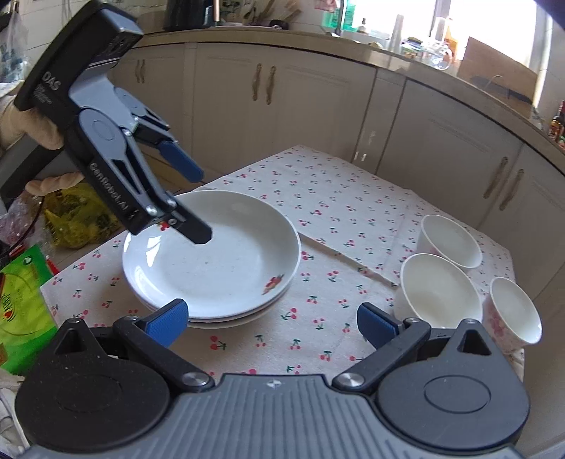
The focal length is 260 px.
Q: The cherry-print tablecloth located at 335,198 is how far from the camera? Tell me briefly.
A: Estimated at 17.2 in.
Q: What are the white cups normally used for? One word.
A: Drinking
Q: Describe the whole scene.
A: A kitchen table with a small red print on a white surface holds a stack of white plates or bowls and several white cups. Pale cabinets with a counter above them stand behind it. Black and grey gripper parts appear at the left and along the bottom, and colourful bags are at the left.
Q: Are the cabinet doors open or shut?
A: They are shut.
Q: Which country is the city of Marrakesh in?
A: Marrakesh is in Morocco.
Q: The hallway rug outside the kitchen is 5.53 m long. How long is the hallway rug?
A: The hallway rug is 5.53 m long.
